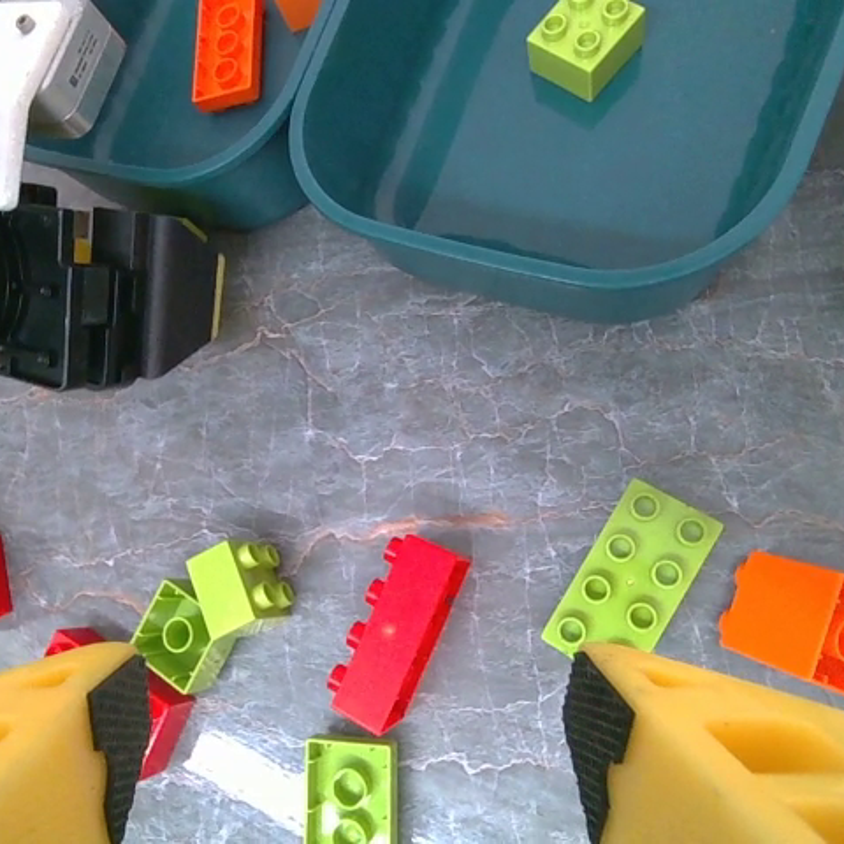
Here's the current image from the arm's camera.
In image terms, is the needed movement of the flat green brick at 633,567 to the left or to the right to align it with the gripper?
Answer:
Left.
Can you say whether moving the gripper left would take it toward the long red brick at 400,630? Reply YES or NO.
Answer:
NO.
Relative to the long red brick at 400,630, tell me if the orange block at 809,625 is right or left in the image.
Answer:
Right.
